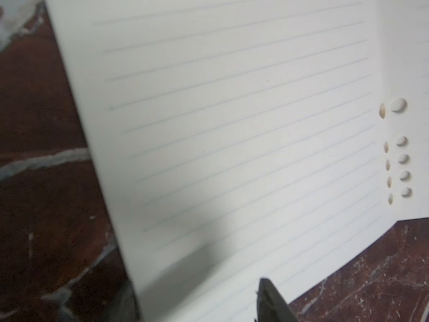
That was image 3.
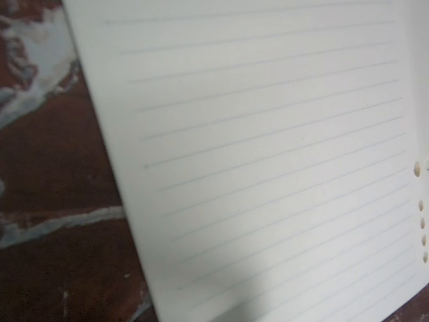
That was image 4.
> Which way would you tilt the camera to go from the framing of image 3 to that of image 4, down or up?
up
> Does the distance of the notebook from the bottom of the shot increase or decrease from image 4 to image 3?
increase
